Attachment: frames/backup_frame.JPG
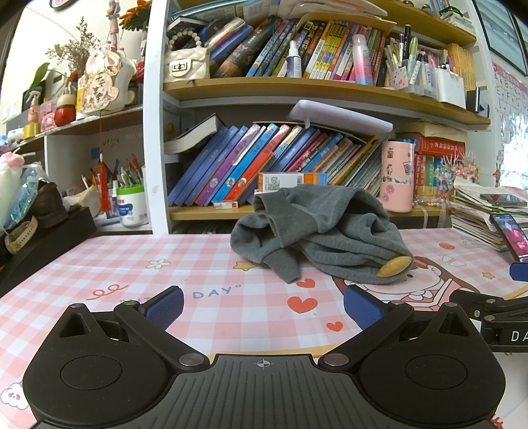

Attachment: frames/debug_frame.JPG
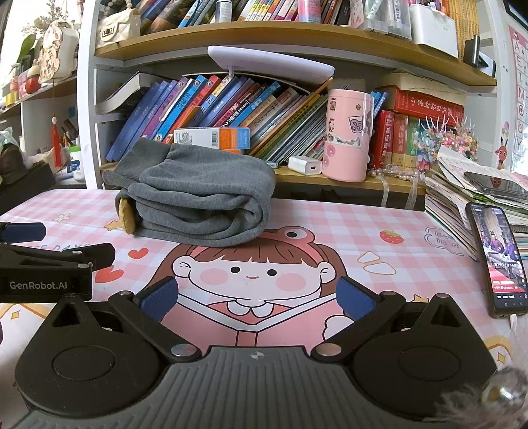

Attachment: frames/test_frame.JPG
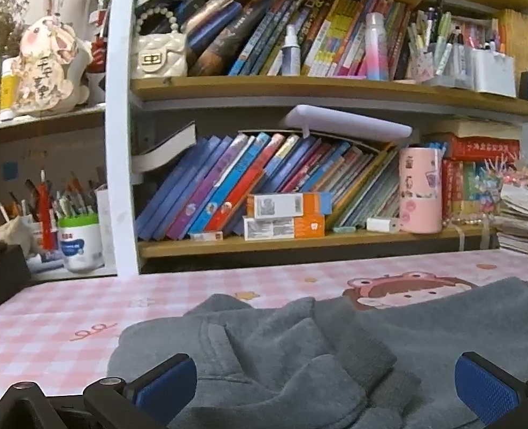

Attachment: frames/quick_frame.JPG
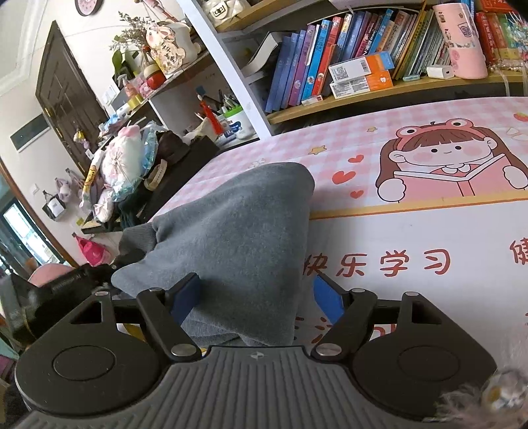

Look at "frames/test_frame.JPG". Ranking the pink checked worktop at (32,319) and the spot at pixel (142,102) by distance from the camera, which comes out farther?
spot at pixel (142,102)

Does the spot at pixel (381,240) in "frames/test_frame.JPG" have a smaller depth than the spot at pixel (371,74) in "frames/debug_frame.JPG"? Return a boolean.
False

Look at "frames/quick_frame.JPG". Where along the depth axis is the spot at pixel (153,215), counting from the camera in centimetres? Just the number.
57.2

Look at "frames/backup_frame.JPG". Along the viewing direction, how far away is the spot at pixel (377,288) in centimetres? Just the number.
28.3

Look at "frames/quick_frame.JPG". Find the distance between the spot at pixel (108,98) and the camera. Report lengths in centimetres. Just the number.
119.9

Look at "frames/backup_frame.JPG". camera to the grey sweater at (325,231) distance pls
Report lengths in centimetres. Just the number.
31.3

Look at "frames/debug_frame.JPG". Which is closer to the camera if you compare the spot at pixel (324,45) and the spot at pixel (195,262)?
spot at pixel (195,262)

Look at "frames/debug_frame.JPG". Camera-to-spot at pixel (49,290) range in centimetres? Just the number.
8.5

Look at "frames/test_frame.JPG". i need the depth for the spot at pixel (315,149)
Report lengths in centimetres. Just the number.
75.4

